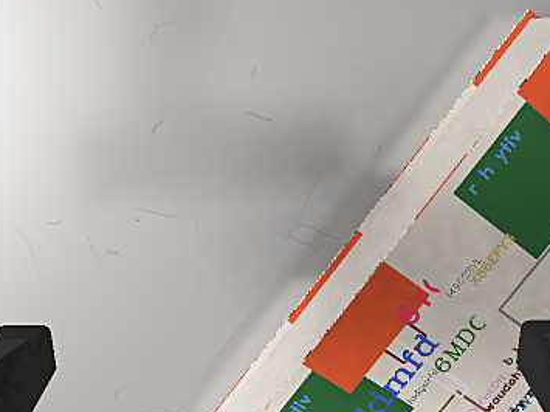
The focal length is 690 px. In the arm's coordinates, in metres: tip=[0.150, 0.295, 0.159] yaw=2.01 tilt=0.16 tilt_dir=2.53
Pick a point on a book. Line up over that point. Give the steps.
Book: pixel (490, 251)
Spot straight below the gripper: (249, 224)
Offset right in the image ≈ 0.058 m
Offset up in the image ≈ -0.002 m
Image right, in the arm's axes = (cos(yaw), sin(yaw)) = (cos(2.01), sin(2.01)) = (-0.425, 0.905)
Image up, in the arm's axes = (-sin(yaw), cos(yaw)) = (-0.905, -0.425)
Move = offset right * image right + offset up * image up = 0.058 * (-0.425, 0.905) + (-0.002) * (-0.905, -0.425) = (-0.023, 0.053) m
Target = tip + move = (0.150, 0.295) + (-0.023, 0.053) = (0.127, 0.348) m
Length of the move = sqrt((-0.023)^2 + 0.053^2) = 0.058 m
Lined up to begin with (within 0.02 m)? 0.058 >= 0.02, so no
